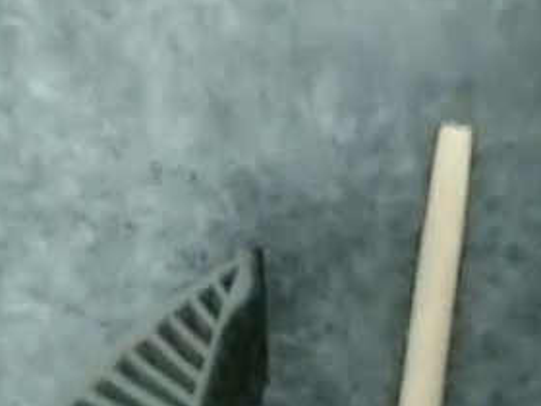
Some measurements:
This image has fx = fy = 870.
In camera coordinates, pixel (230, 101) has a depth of 12.2 cm.
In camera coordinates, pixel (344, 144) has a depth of 12.1 cm.
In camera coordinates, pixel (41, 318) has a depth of 12.3 cm.
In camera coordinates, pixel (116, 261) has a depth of 12.3 cm.
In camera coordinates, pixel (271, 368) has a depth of 12.2 cm.
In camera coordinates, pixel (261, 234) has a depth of 12.2 cm.
